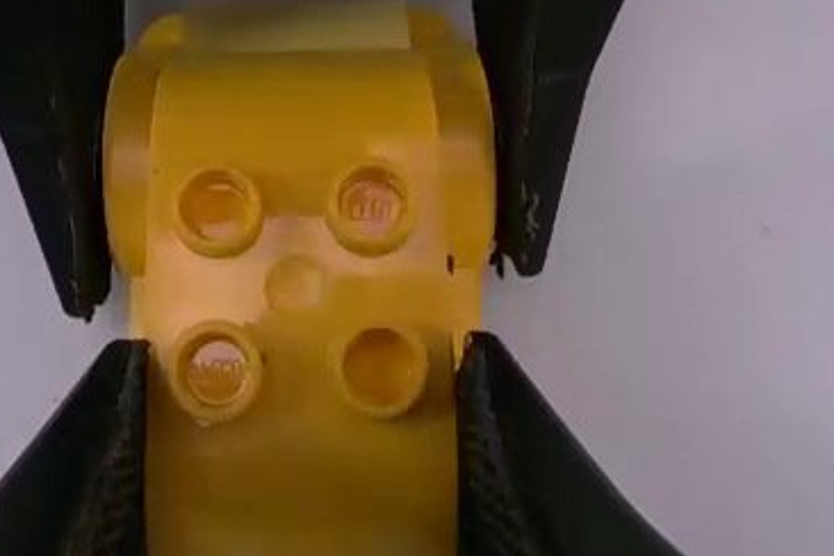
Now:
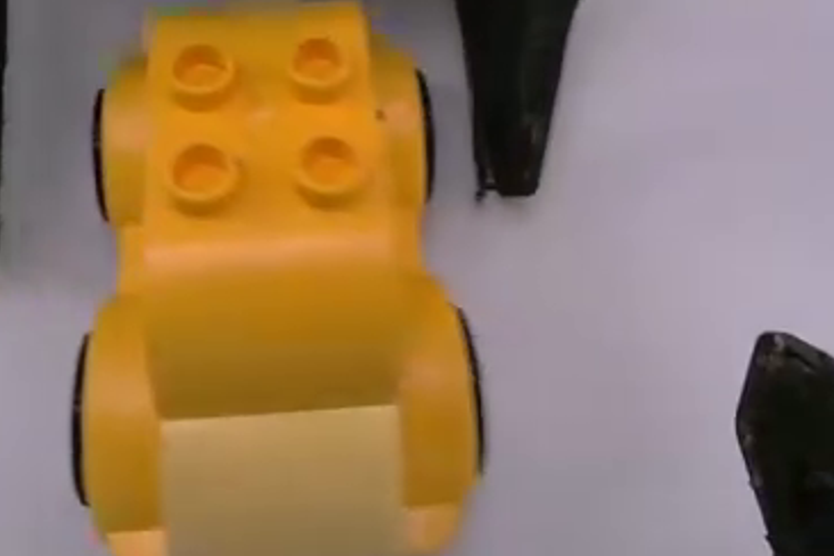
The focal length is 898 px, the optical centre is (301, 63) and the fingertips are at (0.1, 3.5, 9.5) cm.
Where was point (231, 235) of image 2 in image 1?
[256, 455]
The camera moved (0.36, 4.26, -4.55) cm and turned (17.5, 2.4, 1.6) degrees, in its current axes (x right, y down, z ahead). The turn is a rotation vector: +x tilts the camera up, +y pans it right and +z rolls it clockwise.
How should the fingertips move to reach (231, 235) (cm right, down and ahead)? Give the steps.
Match in image 1: (256, 455)
Lens distortion: small
Corrected for the turn = (256, 455) rotated by (-17.5, -2.4, -1.6) degrees = (222, 850)
Disparity in y = 850 - 235 = 615 px
Pixels from centre = 850 - 63 = 787 px
Depth = (focal length * move down - pixels from centre * move ahead) / disparity = (898 * 4.26 - 787 * (-4.55)) / 615 = (3825.48 - (-3580.85)) / 615 = 7406.33 / 615 = 12.0 cm
Right of the camera = (x - centre x) * depth / focal length = (231 - 301) * 12.0 / 898 = -0.9 cm
Down from the camera = (y - centre y) * depth / focal length = (235 - 63) * 12.0 / 898 = 2.3 cm
Offset = (right, down, depth) - fingertips = (-0.9, 2.3, 12.0) - (0.1, 3.5, 9.5) = (-1.0, -1.2, 2.5) cm
Between the fingers? no
